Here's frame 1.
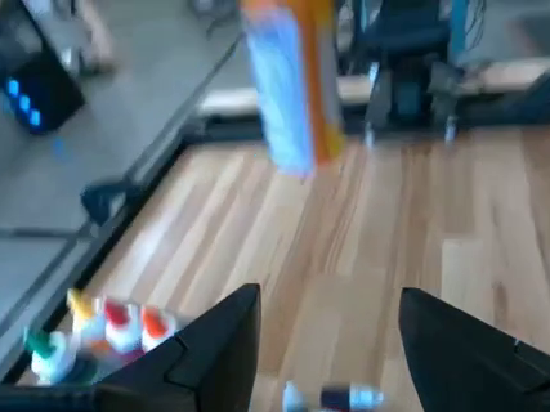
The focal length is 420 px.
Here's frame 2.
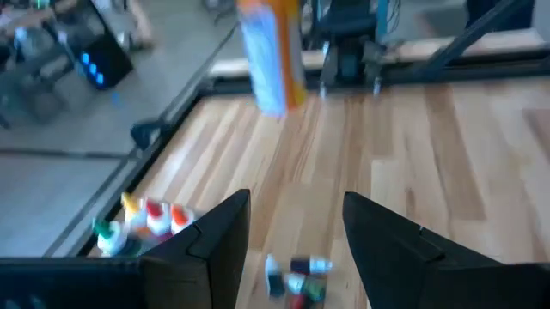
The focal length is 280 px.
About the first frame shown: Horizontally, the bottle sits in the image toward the left.
